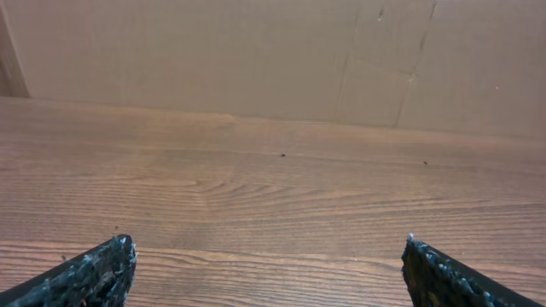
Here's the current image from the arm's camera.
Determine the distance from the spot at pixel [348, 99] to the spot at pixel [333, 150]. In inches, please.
~6.1 inches
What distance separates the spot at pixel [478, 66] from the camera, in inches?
~22.7 inches
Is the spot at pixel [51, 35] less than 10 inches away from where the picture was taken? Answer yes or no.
No
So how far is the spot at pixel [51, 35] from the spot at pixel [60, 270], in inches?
~25.7 inches
